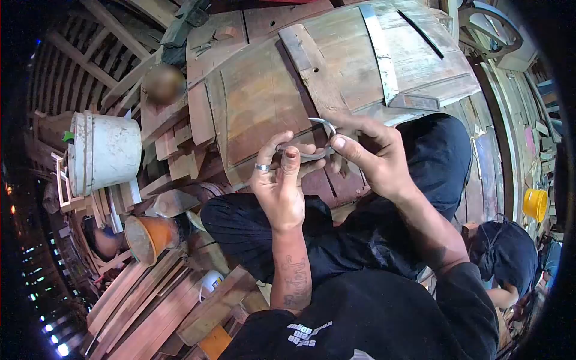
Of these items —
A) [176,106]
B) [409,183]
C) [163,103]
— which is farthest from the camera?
[163,103]

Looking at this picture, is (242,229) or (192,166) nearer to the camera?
(242,229)

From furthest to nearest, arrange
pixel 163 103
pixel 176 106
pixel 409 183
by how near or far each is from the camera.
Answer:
pixel 163 103 → pixel 176 106 → pixel 409 183

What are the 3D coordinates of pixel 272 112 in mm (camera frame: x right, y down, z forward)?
(-24, -126, 307)

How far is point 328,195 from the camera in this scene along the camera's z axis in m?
0.985

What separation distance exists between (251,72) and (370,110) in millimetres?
231

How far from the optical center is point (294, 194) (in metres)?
0.232

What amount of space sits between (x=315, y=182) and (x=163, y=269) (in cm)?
141.3

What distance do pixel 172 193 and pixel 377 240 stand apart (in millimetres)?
760

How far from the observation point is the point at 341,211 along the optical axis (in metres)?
0.481

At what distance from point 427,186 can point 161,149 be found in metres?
0.777

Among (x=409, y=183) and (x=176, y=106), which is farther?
(x=176, y=106)

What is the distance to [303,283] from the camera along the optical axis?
0.312 m

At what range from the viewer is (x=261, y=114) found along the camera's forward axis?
0.313 metres

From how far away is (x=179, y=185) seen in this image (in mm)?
820

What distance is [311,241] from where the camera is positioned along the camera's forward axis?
39.9 cm

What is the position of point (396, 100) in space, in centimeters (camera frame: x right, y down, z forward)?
(18.3, -13.8, 24.2)

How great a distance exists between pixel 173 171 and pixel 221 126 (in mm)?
414

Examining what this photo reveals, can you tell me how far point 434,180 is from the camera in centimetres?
24.9

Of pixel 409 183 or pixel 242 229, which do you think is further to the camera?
pixel 242 229

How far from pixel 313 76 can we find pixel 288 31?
0.366ft

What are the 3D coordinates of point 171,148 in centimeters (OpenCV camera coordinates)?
(-40.1, -12.4, 55.0)

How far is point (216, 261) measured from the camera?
4.229 feet
